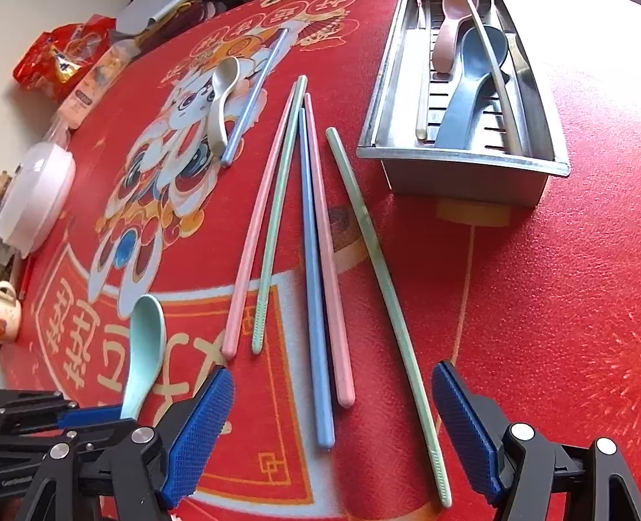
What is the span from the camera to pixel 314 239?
0.577 ft

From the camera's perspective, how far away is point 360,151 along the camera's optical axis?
14.0 centimetres

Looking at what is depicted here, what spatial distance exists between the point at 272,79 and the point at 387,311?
25.0 centimetres

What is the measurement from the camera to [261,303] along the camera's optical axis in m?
0.175

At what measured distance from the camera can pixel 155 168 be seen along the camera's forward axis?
0.293 m

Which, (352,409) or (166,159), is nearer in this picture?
(352,409)

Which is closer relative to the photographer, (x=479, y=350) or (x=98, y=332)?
(x=479, y=350)

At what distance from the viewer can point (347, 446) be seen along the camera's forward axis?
0.130 m

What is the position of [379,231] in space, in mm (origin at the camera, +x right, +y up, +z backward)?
(31, 15, -167)

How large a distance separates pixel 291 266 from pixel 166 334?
0.342 ft

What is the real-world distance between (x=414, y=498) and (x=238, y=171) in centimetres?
23.8

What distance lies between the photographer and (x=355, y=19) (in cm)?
27.6

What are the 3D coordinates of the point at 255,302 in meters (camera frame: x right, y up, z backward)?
(-0.037, -0.024, -0.180)

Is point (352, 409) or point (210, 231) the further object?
point (210, 231)

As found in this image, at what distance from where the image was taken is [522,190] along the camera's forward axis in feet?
0.421

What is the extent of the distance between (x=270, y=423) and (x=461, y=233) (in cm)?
13.9

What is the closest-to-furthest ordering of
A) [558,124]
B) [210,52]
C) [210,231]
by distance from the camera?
[558,124], [210,231], [210,52]

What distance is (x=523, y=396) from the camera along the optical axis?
10.9cm

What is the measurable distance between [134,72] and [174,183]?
0.565 metres

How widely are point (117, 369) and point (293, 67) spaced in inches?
12.35

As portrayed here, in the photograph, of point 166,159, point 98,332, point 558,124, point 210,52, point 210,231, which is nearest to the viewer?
point 558,124

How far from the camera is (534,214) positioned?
138mm

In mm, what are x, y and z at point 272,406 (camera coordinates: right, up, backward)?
(-26, -76, -152)
